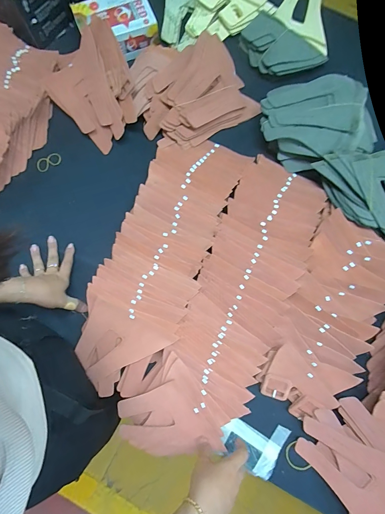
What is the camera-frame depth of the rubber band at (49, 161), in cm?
59.3
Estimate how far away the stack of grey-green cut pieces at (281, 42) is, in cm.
61.9
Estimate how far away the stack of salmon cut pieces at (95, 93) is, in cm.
57.7
